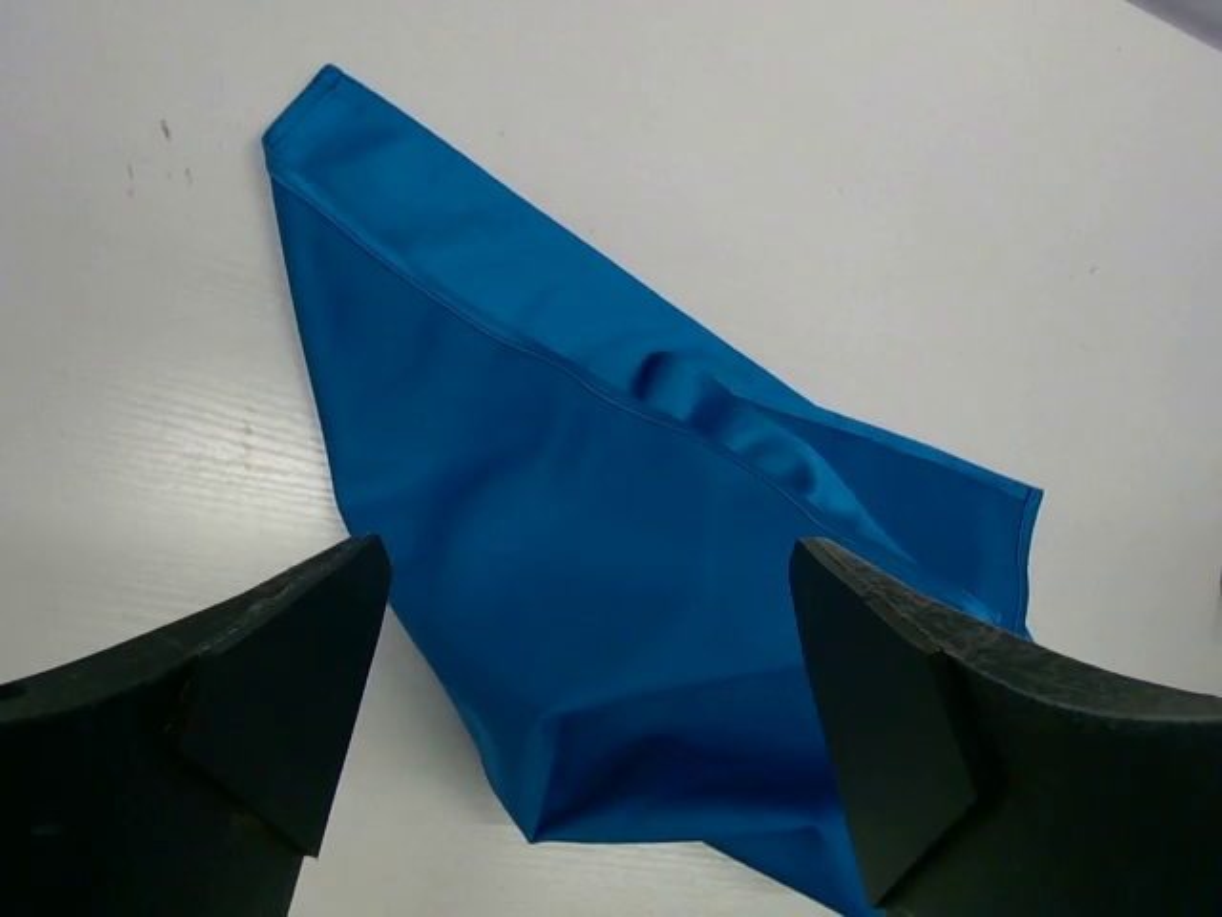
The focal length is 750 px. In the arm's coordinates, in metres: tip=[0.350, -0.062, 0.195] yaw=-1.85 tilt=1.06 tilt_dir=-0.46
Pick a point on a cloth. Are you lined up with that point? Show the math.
Cloth: at (587, 482)
Spot straight below the gripper: (479, 563)
Gap right in the picture ~ 0.049 m
Gap up in the picture ~ 0.036 m
Picture right, in the arm's axes = (cos(yaw), sin(yaw)) = (cos(-1.85), sin(-1.85)) = (-0.276, -0.961)
Picture up, in the arm's axes = (-sin(yaw), cos(yaw)) = (0.961, -0.276)
Move = gap right * picture right + gap up * picture up = 0.049 * (-0.276, -0.961) + 0.036 * (0.961, -0.276) = (0.021, -0.057) m
Goal = tip + move = (0.350, -0.062) + (0.021, -0.057) = (0.371, -0.119) m
Length of the move = sqrt(0.021**2 + (-0.057)**2) = 0.061 m
Lined up (within 0.02 m)? 0.061 >= 0.02, so no
